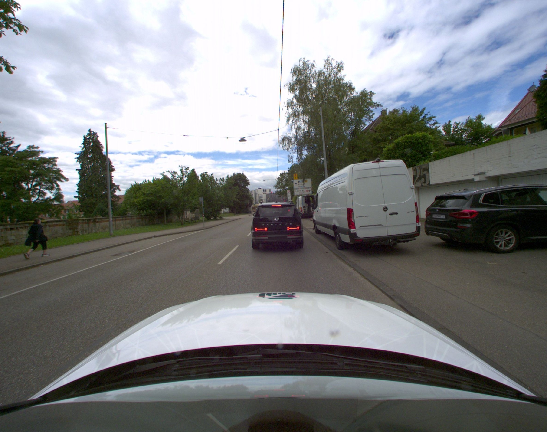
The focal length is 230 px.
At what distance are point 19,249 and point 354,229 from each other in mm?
15347

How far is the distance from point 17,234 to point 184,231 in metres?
9.28

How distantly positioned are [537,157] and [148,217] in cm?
3268

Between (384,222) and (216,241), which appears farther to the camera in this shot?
(216,241)

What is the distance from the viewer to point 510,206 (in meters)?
5.62

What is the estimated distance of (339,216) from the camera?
23.1 feet

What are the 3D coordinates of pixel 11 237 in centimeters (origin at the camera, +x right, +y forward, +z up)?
(-1492, 1291, -121)

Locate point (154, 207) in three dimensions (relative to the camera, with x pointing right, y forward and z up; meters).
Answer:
(-16.65, 31.39, 1.22)

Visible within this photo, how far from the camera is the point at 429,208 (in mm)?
6776

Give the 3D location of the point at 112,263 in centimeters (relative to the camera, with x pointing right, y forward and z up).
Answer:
(-533, 752, -155)

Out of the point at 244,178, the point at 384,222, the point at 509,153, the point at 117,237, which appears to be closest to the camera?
the point at 384,222

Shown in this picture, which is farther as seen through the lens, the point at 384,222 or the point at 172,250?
the point at 172,250

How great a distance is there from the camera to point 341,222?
6982mm

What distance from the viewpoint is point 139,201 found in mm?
29897

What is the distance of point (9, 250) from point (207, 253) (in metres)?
10.8

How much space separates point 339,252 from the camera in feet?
23.2

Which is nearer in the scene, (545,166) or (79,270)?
(79,270)

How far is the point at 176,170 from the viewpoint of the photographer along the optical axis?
76.8 feet

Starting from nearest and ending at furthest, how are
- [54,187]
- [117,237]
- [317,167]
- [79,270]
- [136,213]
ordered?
[79,270] → [117,237] → [317,167] → [136,213] → [54,187]

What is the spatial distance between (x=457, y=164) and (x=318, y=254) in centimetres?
964

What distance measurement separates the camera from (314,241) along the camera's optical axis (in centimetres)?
951

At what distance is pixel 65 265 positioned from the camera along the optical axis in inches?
314

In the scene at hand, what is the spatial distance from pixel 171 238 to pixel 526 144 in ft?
57.1
